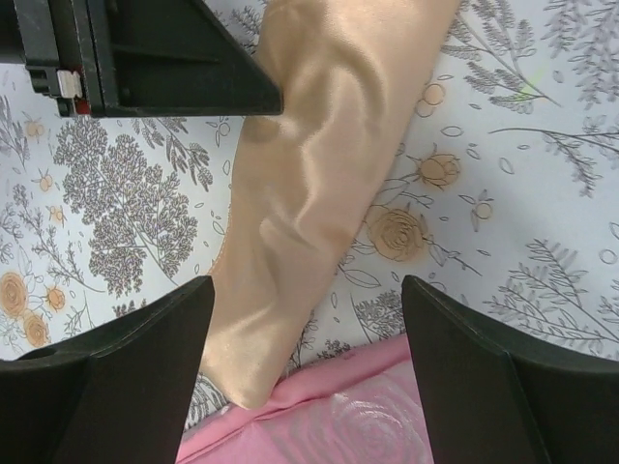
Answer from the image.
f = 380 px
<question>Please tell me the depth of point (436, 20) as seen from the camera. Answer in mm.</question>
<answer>Looks like 169mm.</answer>
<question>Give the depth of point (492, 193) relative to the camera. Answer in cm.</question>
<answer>I'd estimate 18.4cm.</answer>
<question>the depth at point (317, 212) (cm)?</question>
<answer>I'd estimate 18.3cm.</answer>
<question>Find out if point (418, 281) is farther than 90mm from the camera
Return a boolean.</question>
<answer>True</answer>
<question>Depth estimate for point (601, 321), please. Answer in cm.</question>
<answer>Maybe 17.0cm.</answer>
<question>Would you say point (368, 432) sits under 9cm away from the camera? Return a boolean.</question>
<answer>False</answer>
